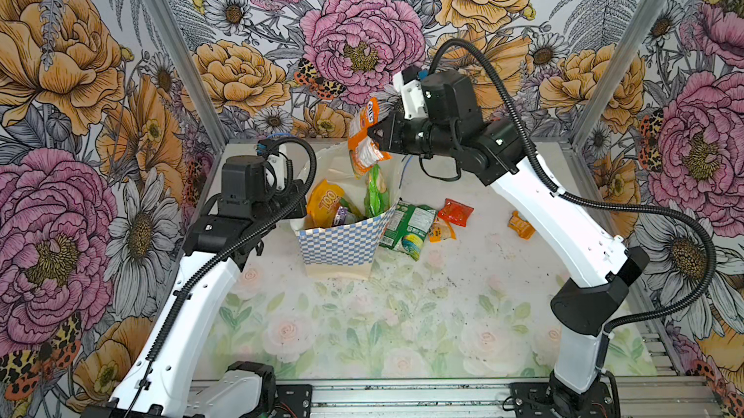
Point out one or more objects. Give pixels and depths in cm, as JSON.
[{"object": "green white snack packet", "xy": [406, 227], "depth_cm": 98.5}, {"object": "red snack packet", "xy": [456, 213], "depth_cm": 101.2}, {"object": "small orange white candy packet", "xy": [441, 230], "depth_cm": 99.1}]
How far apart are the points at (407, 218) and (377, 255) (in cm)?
12.6
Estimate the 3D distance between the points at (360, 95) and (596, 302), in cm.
84.6
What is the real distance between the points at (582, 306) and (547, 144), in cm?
86.0
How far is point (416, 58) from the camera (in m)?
1.041
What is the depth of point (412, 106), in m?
0.611
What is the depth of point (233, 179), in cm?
53.7
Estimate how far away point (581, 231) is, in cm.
47.3
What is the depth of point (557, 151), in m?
1.234
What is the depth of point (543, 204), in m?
0.478
